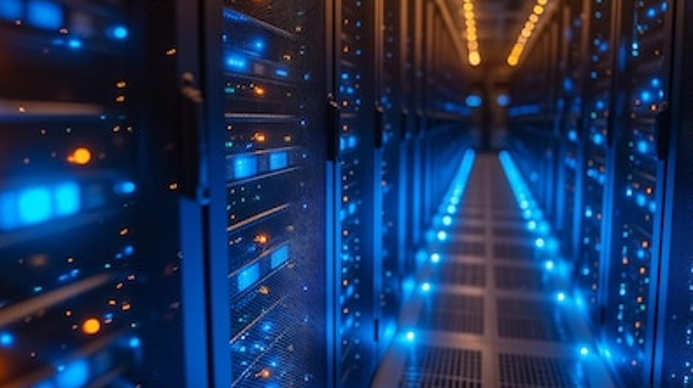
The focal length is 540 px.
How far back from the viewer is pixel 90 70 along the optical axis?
83 cm

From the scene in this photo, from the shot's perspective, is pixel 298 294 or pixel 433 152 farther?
pixel 433 152

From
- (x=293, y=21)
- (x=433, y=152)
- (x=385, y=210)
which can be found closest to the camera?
(x=293, y=21)

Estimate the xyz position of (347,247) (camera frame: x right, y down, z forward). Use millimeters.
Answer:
(3, 223, 2262)

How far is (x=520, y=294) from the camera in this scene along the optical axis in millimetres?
4056

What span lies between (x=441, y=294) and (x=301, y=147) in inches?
108

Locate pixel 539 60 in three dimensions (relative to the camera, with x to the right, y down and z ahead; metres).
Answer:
(2.86, -1.98, 7.94)

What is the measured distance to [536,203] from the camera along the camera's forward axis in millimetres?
7709

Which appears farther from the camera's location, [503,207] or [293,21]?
[503,207]

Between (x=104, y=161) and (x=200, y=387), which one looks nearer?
(x=104, y=161)

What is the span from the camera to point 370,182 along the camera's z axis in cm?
256

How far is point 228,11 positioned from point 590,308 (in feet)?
10.3

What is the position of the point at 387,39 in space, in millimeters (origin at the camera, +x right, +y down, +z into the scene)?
(238, -900, 3102)

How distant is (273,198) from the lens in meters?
1.45

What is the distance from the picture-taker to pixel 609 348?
288cm

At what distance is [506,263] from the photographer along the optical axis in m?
4.88

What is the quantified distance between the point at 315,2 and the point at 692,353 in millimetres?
1677

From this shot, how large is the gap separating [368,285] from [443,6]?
17.1 ft

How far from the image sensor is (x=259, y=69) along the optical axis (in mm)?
1338

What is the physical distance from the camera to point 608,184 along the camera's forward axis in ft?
9.52

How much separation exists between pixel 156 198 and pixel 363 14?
1709 millimetres

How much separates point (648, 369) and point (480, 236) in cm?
377

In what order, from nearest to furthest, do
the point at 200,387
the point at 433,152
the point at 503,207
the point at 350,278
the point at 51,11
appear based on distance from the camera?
the point at 51,11, the point at 200,387, the point at 350,278, the point at 433,152, the point at 503,207
